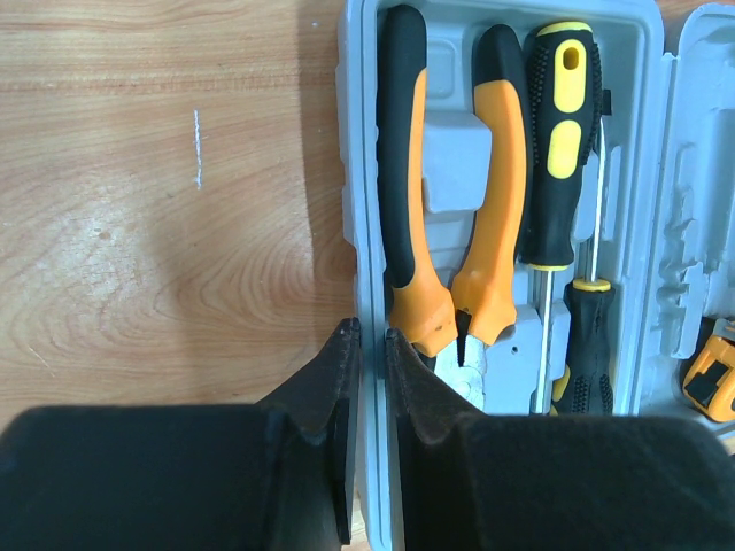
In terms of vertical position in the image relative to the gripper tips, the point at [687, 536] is further down.
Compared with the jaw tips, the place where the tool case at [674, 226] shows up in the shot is higher.
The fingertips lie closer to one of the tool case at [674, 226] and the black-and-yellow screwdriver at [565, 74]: the black-and-yellow screwdriver.
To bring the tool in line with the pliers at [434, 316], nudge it right.
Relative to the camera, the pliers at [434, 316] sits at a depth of 14.6 centimeters.
